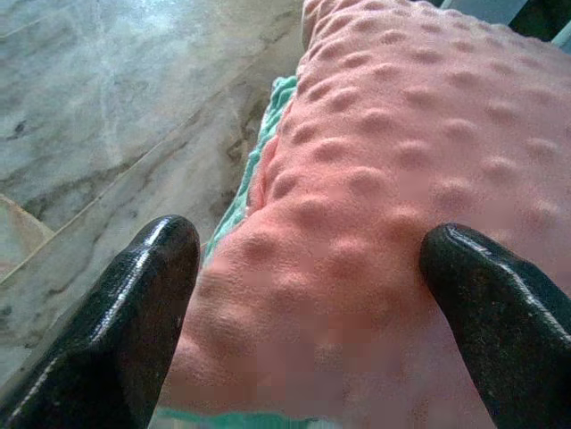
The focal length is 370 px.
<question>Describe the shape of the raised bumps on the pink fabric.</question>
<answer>The raised bumps are small, rounded domes.</answer>
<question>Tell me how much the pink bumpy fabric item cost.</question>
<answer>The photo can't show what the pink bumpy fabric item cost.</answer>
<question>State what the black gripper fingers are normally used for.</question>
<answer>Grasping and holding objects</answer>
<question>depth from camera for the spot at <123, 206>
In millimetres, please. Format: JSON</question>
<answer>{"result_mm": 534}</answer>
<question>Which of the spot at <387, 17> and the pink pillow located at <401, 178> is at the front, depth-wise? Format: JSON</question>
<answer>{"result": "pink pillow located at <401, 178>"}</answer>
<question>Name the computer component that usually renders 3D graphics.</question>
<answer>The graphics card (GPU)</answer>
